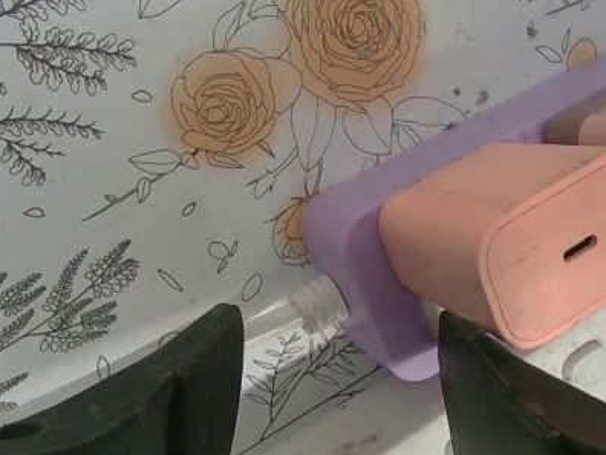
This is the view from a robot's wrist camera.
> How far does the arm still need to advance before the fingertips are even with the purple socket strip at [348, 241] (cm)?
0.8 centimetres
